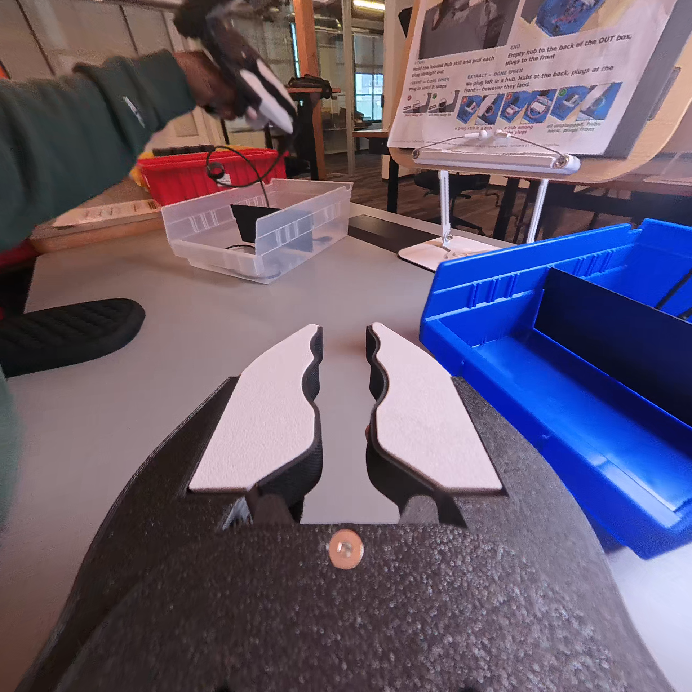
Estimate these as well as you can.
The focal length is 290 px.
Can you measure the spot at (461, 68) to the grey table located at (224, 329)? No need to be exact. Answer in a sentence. They're about 46cm apart.
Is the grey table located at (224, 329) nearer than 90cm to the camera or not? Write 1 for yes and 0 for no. 1
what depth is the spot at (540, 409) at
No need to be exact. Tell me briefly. 19cm.
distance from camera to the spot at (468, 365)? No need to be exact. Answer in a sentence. It's 23cm away.
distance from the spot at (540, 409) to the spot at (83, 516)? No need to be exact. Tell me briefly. Looks like 31cm.
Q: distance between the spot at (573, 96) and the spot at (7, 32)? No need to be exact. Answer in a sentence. I get 764cm.
